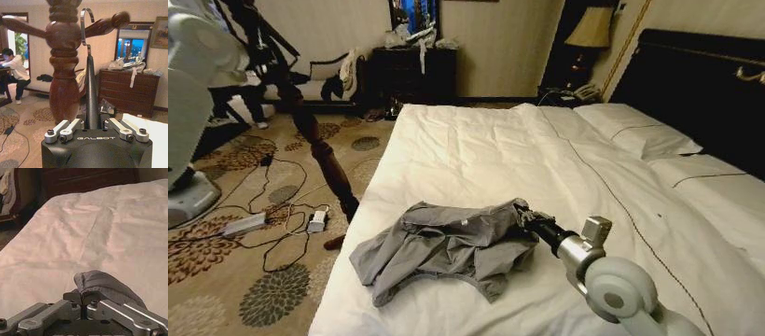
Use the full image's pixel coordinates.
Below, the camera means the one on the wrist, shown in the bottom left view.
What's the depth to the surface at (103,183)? ~3127 mm.
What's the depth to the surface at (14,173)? ~3004 mm.
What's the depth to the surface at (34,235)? ~1235 mm.
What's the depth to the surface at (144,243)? ~890 mm.
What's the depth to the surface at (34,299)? ~742 mm.
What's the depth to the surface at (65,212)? ~1461 mm.
